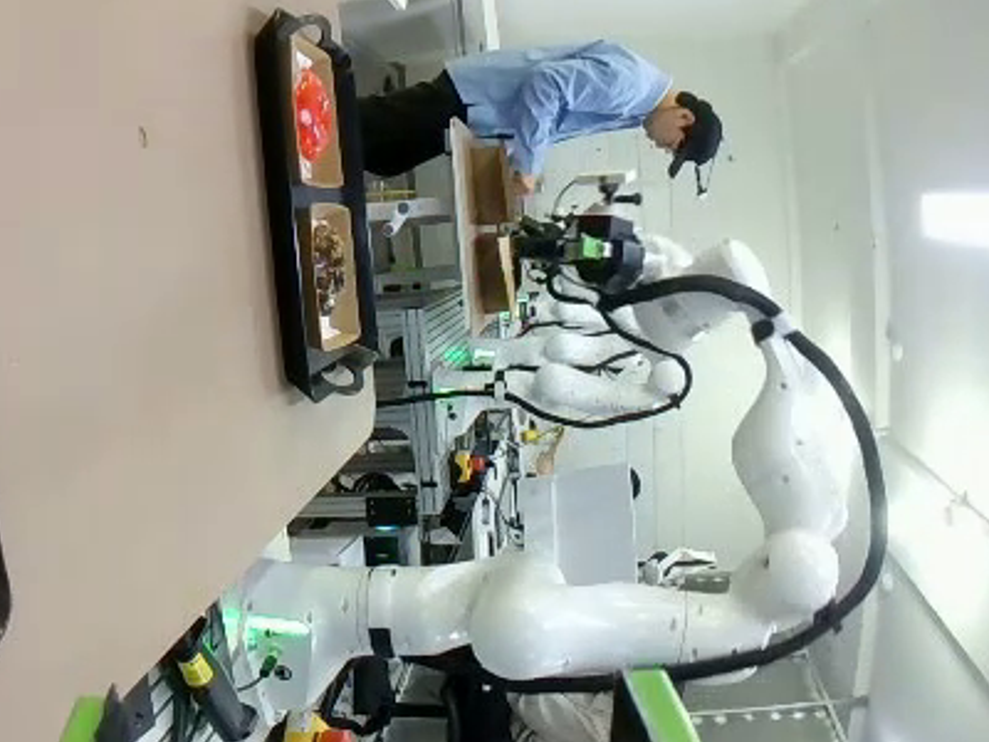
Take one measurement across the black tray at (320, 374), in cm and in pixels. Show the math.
Physical size ≈ 39.8 cm
Edges: (300, 19), (333, 391)
Size in the image = √((333 − 300)² + (391 − 19)²) = 373 px
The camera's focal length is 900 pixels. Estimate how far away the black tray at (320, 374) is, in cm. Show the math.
Depth = focal length × physical size / size in the image = 900 × 39.8 / 373 = 96.0 cm
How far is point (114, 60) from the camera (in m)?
0.56
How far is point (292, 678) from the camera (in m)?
1.09
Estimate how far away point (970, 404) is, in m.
3.02
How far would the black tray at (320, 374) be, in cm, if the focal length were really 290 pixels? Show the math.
Depth = focal length × physical size / size in the image = 290 × 39.8 / 373 = 30.9 cm
